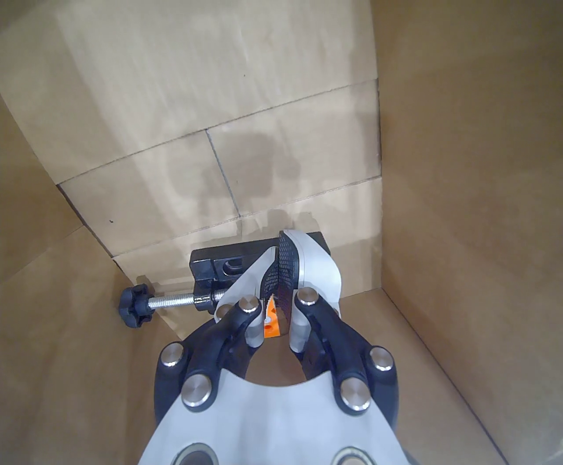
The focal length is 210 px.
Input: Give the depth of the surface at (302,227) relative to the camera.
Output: 181 mm
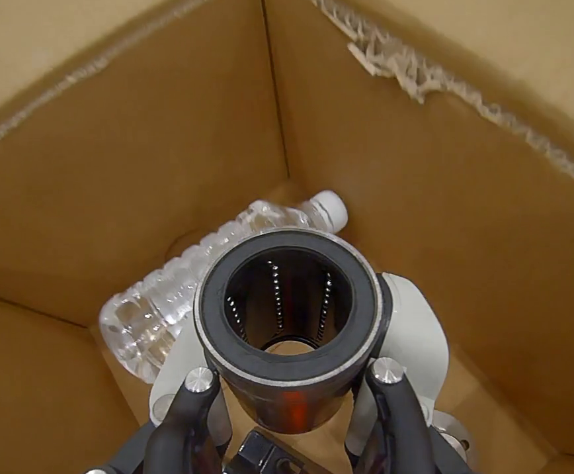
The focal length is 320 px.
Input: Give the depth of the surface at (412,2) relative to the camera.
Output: 130 mm
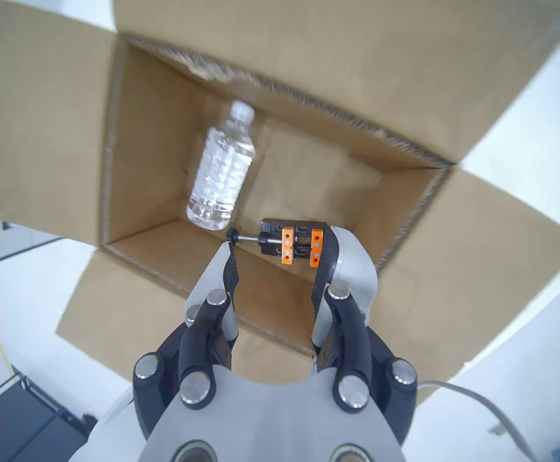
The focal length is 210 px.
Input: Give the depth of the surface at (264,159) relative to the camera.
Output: 338 mm
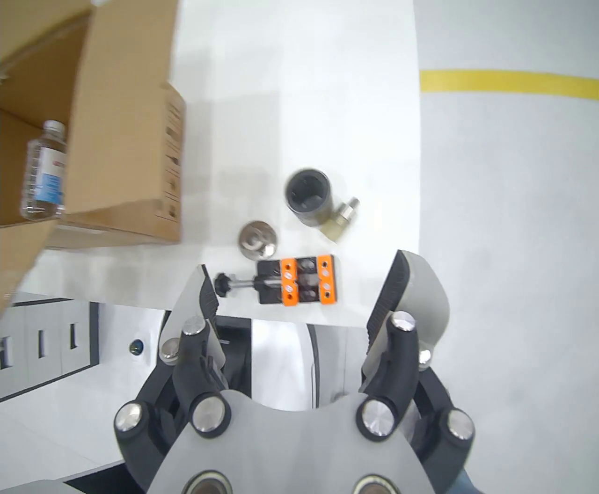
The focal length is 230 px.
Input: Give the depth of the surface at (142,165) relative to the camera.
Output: 170 mm
